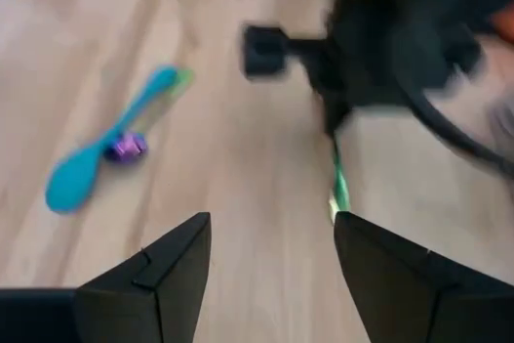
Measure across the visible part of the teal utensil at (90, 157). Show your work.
Physical size: about 15.3 cm
Edges: (51, 209), (158, 69)
Apparent size = sqrt((158 - 51)^2 + (209 - 69)^2) = 176 px
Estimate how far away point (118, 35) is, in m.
0.313
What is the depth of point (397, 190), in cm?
27.1
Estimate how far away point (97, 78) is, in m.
0.290
